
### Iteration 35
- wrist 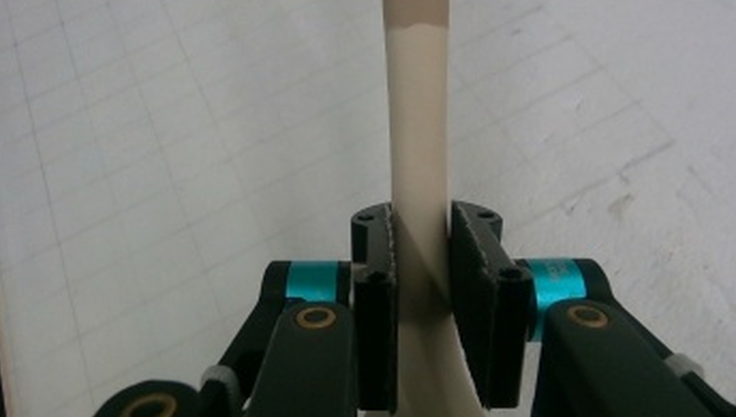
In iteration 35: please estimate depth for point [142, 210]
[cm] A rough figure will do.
18

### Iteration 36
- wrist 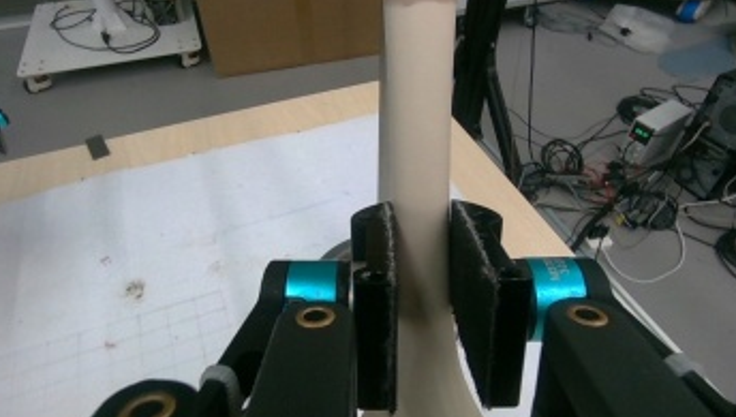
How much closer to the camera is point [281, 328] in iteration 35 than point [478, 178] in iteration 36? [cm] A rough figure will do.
47

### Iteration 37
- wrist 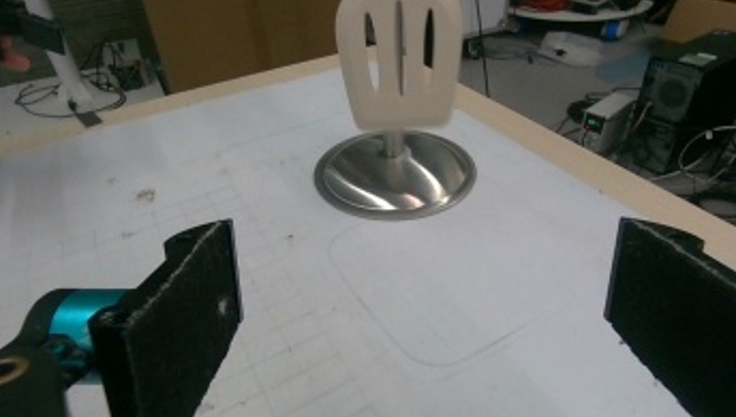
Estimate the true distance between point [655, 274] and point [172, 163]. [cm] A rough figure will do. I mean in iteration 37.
46
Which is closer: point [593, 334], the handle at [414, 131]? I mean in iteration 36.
point [593, 334]
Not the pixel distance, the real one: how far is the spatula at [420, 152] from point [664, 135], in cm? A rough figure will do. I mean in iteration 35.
12
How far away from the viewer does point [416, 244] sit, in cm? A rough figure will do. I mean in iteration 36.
11
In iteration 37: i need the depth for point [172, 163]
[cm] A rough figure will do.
47
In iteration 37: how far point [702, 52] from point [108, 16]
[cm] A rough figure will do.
238
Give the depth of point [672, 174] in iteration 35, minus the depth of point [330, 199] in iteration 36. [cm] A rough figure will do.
-34
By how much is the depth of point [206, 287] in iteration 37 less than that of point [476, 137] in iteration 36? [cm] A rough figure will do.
150
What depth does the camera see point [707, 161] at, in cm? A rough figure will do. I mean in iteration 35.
16
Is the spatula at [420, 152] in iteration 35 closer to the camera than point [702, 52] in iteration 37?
yes
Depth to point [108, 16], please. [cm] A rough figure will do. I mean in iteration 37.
217
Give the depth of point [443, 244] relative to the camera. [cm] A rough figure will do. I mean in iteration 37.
35
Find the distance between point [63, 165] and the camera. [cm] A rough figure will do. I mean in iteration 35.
19
